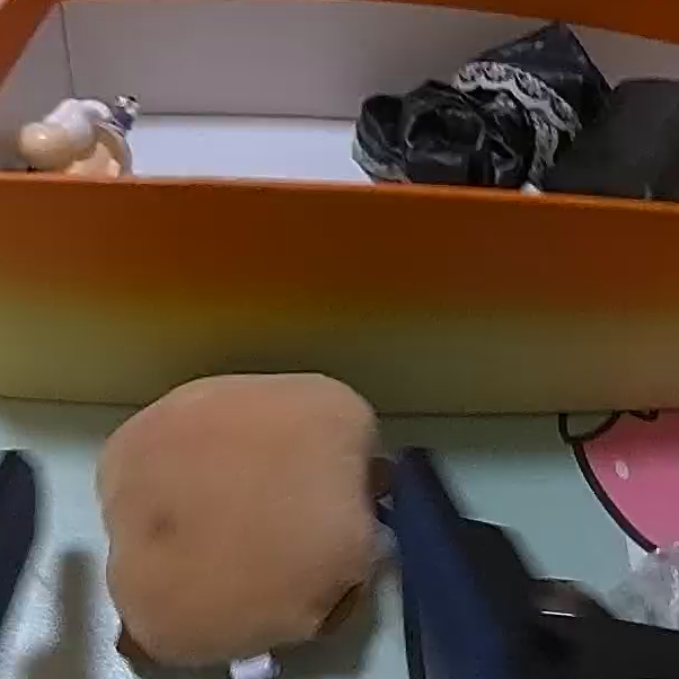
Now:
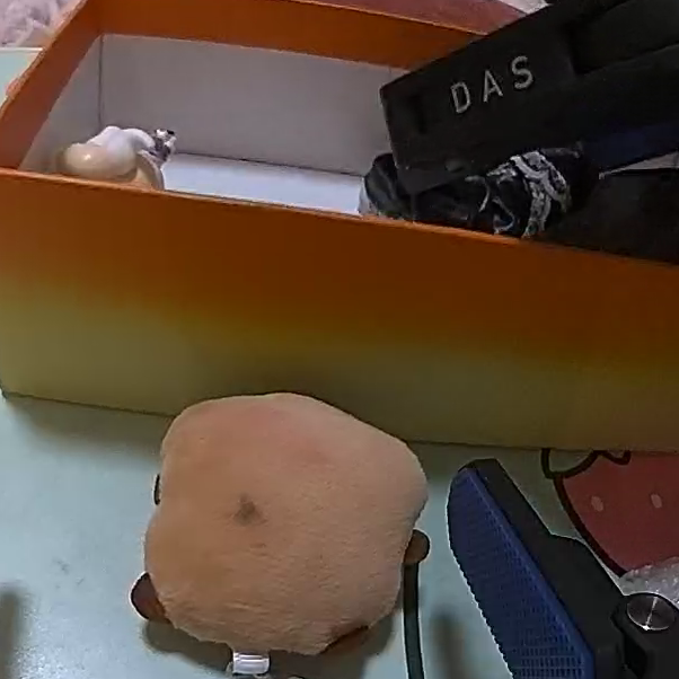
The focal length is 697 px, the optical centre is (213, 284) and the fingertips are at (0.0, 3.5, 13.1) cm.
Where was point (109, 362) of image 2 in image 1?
[73, 358]
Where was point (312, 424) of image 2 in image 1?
[267, 411]
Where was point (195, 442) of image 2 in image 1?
[146, 441]
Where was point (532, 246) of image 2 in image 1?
[523, 198]
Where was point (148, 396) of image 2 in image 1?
[121, 388]
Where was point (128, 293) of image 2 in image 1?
[72, 287]
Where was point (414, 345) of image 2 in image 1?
[392, 315]
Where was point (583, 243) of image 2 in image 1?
[584, 187]
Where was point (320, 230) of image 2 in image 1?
[282, 202]
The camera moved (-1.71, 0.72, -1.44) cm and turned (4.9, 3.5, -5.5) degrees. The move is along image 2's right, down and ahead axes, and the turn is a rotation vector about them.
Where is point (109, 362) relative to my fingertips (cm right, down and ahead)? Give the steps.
Same point in image 1: (73, 358)
Lens distortion: small
Corrected for the turn = (73, 358) rotated by (-4.9, -3.5, 5.5) degrees = (17, 404)
Shift in x = 17 − 109 = -92 px
Pixels from centre = 17 − 213 = -196 px
Depth = (focal length × move right − pixels from centre × move ahead) ÷ shift = (697 × (-1.71) − (-196) × (-1.44)) ÷ (-92) = (-1191.87 − 282.24) ÷ (-92) = -1474.11 ÷ (-92) = 16.0 cm
Right of the camera = (x − centre x) × depth ÷ focal length = (109 − 213) × 16.0 ÷ 697 = -2.4 cm
Down from the camera = (y − centre y) × depth ÷ focal length = (362 − 284) × 16.0 ÷ 697 = 1.8 cm
From the fingertips = (right, down, depth) − fingertips = (-2.4, 1.8, 16.0) − (0.0, 3.5, 13.1) = (-2.4, -1.7, 2.9) cm
Is that point where the fingertips would close? no
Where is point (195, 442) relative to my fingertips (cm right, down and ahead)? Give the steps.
Same point in image 1: (146, 441)
Lens distortion: small
Corrected for the turn = (146, 441) rotated by (-4.9, -3.5, 5.5) degrees = (83, 497)
Shift in x = 83 − 195 = -112 px
Pixels from centre = 83 − 213 = -130 px
Depth = (focal length × move right − pixels from centre × move ahead) ÷ shift = (697 × (-1.71) − (-130) × (-1.44)) ÷ (-112) = (-1191.87 − 187.2) ÷ (-112) = -1379.07 ÷ (-112) = 12.3 cm
Right of the camera = (x − centre x) × depth ÷ focal length = (195 − 213) × 12.3 ÷ 697 = -0.3 cm
Down from the camera = (y − centre y) × depth ÷ focal length = (442 − 284) × 12.3 ÷ 697 = 2.8 cm
From the fingertips = (right, down, depth) − fingertips = (-0.3, 2.8, 12.3) − (0.0, 3.5, 13.1) = (-0.3, -0.7, -0.8) cm
Is that point where the fingertips would close? yes
